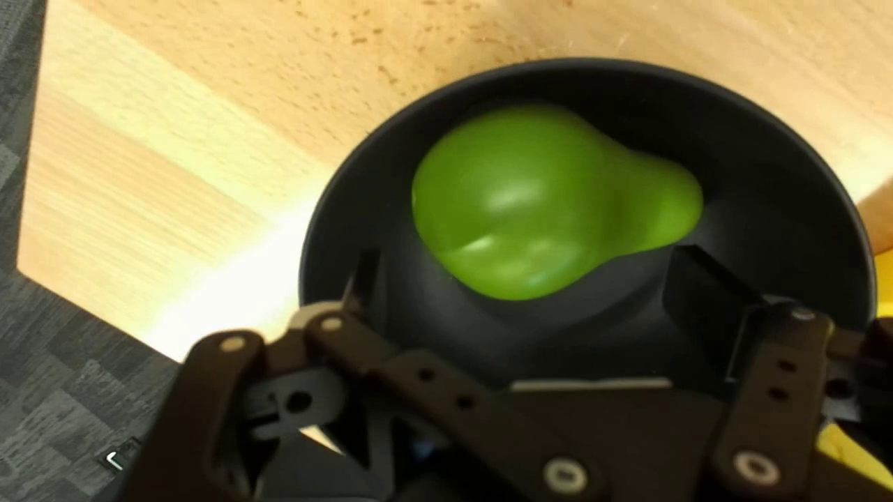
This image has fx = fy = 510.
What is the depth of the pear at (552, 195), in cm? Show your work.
Real size ≈ 5.1 cm
Opposite edges: (516, 105), (585, 274)
Size in pixels = √((585 − 516)² + (274 − 105)²) = 183 px
Distance = focal length × real size / size in pixels = 510 × 5.1 / 183 = 14.2 cm
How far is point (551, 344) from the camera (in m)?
0.235
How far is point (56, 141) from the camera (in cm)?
24.0
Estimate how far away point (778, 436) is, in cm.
7.2
